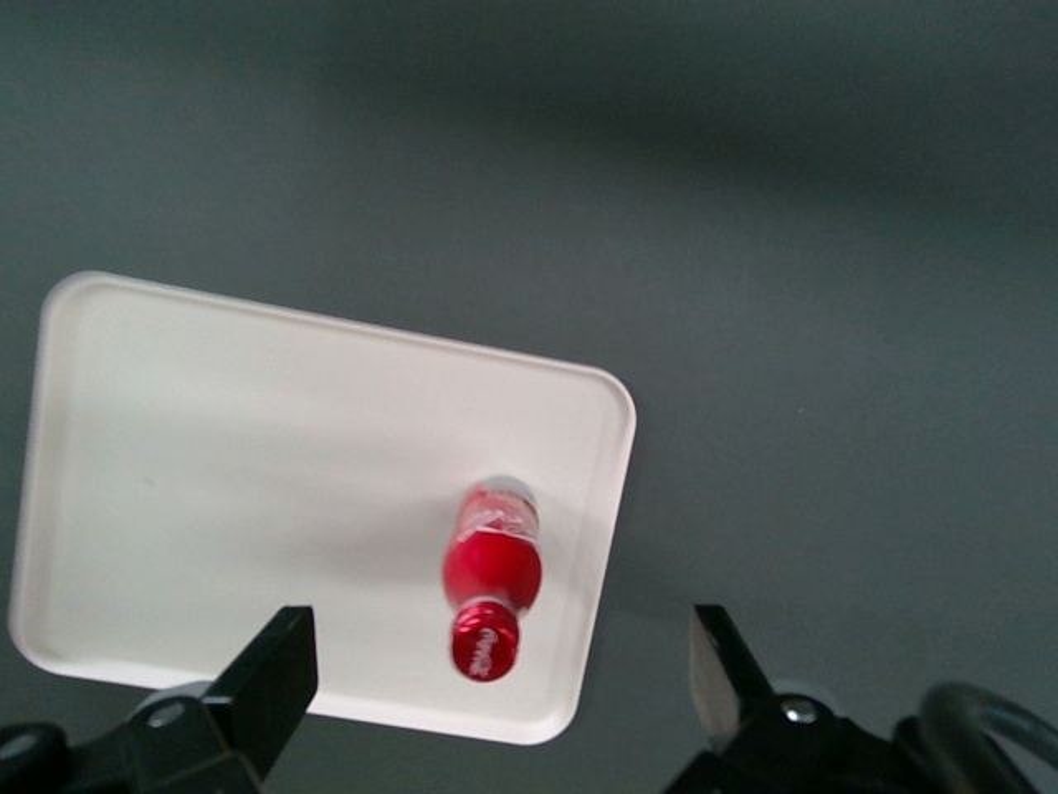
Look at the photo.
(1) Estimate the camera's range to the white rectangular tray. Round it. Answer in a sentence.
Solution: The camera depth at the white rectangular tray is 0.40 m.
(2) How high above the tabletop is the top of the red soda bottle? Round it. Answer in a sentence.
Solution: Measured up from the tabletop, the highest point of the red soda bottle is at 0.16 m.
